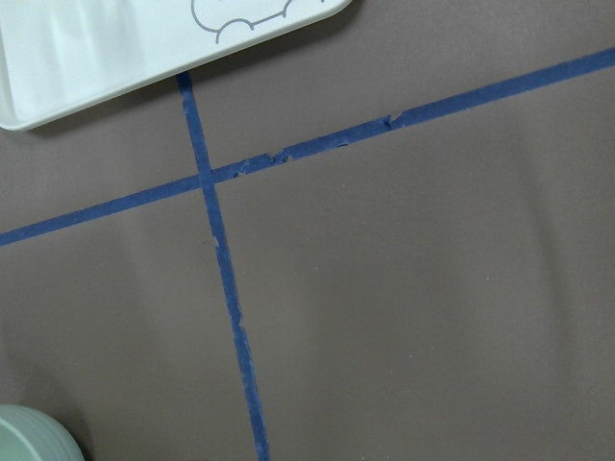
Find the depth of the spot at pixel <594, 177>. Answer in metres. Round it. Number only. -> 0.25
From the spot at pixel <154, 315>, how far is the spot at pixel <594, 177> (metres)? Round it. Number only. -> 0.30
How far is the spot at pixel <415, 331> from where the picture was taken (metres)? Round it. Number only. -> 0.27
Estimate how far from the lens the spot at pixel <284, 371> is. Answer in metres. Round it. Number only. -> 0.30
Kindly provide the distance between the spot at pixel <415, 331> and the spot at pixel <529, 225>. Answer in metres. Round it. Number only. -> 0.09
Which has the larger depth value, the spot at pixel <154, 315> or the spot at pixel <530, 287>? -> spot at pixel <154, 315>
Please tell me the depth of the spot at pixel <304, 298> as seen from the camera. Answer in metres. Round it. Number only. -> 0.29
